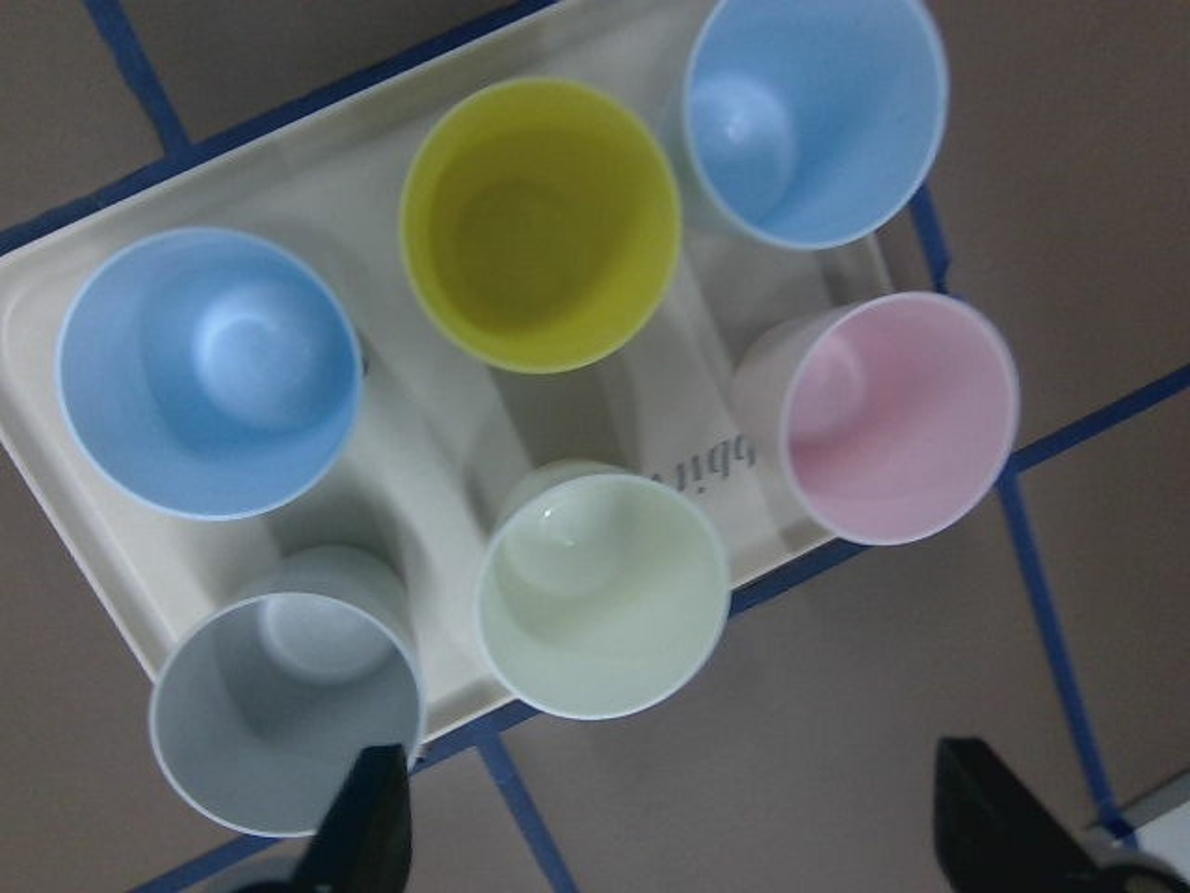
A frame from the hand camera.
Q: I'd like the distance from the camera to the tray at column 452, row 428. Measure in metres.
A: The depth is 0.32 m.
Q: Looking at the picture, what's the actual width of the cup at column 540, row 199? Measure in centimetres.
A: Looks like 7 cm.
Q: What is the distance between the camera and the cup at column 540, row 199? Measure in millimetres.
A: Depth: 289 mm.
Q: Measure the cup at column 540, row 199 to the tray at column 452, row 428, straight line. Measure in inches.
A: That's roughly 3 in.
